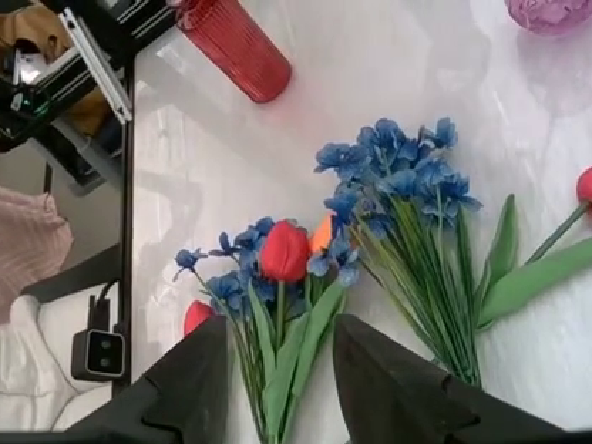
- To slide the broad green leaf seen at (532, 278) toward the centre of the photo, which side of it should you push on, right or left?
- Right
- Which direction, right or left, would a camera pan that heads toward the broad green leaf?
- Right
